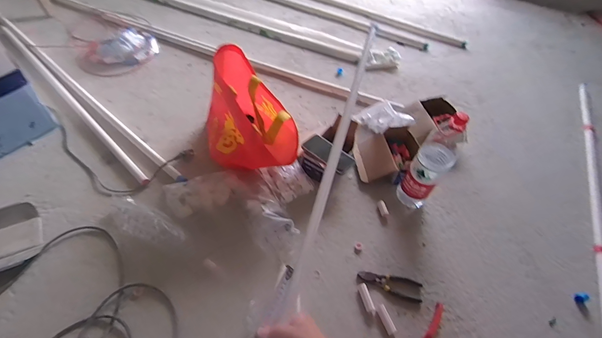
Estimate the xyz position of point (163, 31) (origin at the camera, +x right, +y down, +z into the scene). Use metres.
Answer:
(-0.647, -0.646, 1.459)

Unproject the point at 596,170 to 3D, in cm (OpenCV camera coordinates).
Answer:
(103.2, 0.8, 113.3)

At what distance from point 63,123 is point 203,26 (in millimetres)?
830

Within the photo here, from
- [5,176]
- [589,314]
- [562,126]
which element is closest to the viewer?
[589,314]

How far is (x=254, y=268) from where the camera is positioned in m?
0.778

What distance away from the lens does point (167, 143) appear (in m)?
1.042

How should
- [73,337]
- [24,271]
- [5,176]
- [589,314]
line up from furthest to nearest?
[5,176]
[589,314]
[24,271]
[73,337]

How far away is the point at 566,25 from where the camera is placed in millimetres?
1935

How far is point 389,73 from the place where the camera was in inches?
56.61

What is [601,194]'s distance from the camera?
105.3 centimetres

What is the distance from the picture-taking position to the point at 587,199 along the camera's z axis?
1042mm

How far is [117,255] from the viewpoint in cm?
75.8

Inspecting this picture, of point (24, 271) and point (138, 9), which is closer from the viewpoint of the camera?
point (24, 271)

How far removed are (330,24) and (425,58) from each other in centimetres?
52.7

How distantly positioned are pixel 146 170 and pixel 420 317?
0.857 metres

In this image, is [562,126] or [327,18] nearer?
[562,126]

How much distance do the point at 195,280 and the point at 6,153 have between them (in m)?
0.739

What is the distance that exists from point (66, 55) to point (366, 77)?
49.76 inches

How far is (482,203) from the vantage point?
100.5 centimetres

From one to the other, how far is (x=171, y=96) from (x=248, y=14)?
2.230 feet

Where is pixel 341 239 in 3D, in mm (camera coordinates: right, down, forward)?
(112, 196, 863)

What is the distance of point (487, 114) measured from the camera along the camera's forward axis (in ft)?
4.269

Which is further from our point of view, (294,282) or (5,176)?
(5,176)
